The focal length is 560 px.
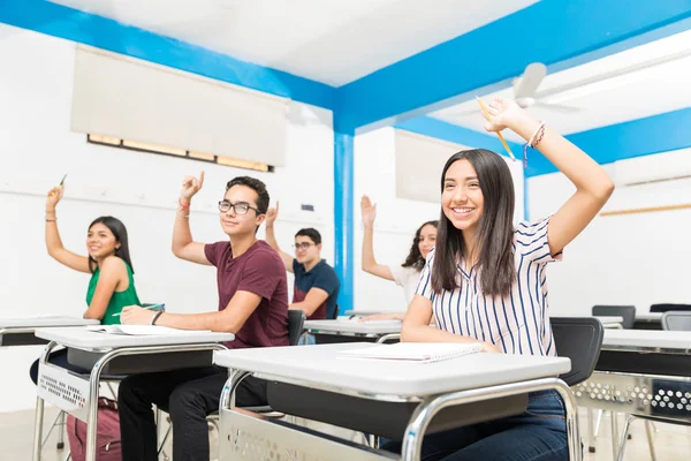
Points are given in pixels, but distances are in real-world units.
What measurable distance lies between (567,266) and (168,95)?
5.39 meters

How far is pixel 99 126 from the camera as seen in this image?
13.7 feet

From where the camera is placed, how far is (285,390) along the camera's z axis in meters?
1.11

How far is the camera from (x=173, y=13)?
424cm

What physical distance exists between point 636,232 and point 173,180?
5.35 meters

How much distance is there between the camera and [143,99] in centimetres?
443

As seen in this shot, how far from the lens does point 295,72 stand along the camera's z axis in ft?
17.7

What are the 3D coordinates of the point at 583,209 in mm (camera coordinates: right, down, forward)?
(534, -48, 1266)

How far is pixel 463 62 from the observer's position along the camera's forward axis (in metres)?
4.55

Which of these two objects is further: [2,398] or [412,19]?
[412,19]

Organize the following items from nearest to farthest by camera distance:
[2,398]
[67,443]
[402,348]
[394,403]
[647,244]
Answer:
[394,403], [402,348], [67,443], [2,398], [647,244]

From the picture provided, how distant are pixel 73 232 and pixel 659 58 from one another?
460cm

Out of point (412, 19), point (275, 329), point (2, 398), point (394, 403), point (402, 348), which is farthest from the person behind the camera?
point (412, 19)

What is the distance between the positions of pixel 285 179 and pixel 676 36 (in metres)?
3.53

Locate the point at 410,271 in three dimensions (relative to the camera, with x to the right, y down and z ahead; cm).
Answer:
(40, 25, 346)

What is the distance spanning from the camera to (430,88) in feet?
15.7

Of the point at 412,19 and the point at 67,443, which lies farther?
the point at 412,19

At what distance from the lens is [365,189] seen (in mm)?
5938

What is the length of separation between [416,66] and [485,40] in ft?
2.33

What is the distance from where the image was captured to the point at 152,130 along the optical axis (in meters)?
4.45

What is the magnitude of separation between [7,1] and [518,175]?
619 cm

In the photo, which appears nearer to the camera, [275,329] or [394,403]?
[394,403]

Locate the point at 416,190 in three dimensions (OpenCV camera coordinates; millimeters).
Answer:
(809, -454, 6438)
